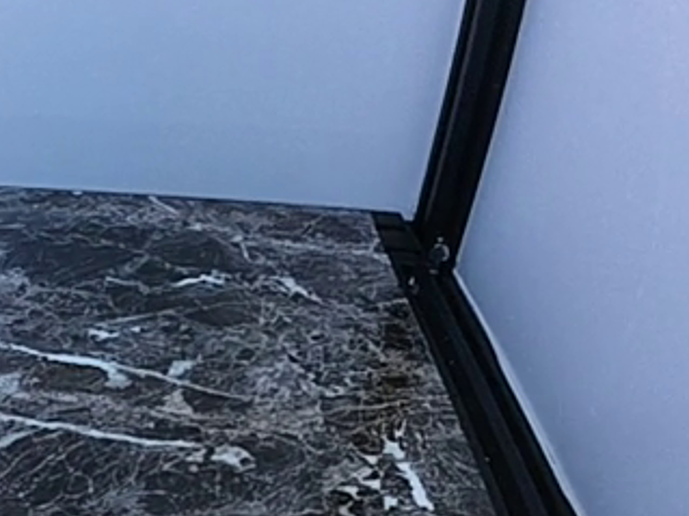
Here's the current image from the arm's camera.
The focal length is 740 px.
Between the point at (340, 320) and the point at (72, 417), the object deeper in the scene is the point at (340, 320).
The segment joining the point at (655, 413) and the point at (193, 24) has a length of 33.9 centimetres.
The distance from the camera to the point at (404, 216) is 54.3 centimetres.
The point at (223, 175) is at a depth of 49.3 centimetres.
